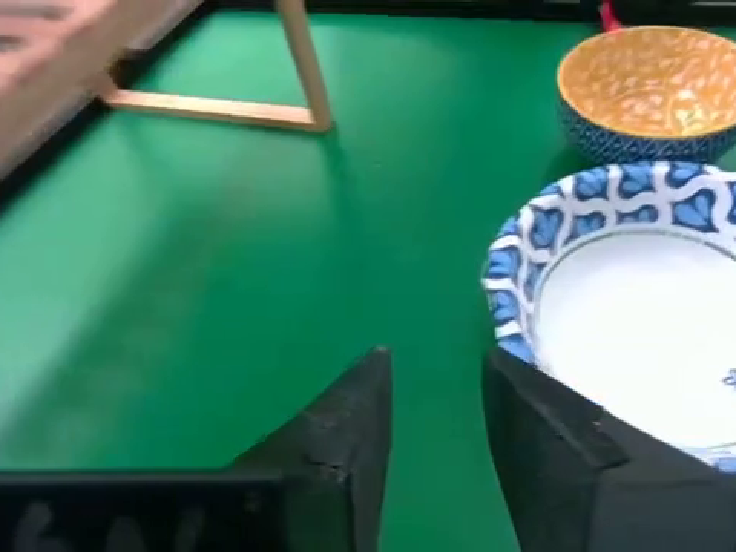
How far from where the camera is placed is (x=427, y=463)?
0.251m

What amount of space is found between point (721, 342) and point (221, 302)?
29.4cm

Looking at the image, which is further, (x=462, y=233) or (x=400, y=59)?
(x=400, y=59)

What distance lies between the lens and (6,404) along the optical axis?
32.2 centimetres

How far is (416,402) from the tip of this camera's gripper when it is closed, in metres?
0.169

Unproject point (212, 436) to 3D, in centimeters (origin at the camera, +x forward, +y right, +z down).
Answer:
(28.3, -8.7, 9.0)

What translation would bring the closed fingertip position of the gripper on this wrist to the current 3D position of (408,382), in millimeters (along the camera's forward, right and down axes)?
(168, 7, 39)

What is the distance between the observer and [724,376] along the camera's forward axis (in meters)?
0.236

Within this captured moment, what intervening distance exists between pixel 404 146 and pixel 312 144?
78 mm

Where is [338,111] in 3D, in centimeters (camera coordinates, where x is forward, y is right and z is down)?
(43.6, -2.5, -14.4)

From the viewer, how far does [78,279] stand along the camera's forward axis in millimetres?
372

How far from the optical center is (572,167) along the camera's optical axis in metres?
0.346

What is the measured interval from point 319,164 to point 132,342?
18.7cm

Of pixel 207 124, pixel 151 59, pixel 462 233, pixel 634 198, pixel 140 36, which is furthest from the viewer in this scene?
pixel 151 59

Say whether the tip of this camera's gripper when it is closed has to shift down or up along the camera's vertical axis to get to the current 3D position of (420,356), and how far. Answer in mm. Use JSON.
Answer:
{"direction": "down", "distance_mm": 26}

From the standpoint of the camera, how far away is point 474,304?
29.7 centimetres

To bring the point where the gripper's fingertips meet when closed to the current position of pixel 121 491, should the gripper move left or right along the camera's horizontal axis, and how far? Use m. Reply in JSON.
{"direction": "left", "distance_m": 0.033}

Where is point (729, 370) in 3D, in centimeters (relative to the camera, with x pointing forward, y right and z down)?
(23.7, 18.1, 4.7)

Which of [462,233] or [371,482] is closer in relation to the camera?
[371,482]

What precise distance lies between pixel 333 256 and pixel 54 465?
0.205 m

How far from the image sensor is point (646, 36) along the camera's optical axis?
33.7 cm

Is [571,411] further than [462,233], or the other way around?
[462,233]

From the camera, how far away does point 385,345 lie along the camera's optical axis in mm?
293

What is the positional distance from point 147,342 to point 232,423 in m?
0.088

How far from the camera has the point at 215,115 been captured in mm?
455

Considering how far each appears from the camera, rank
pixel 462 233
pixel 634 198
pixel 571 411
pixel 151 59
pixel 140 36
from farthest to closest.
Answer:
pixel 151 59, pixel 462 233, pixel 634 198, pixel 140 36, pixel 571 411

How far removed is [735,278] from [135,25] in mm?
332
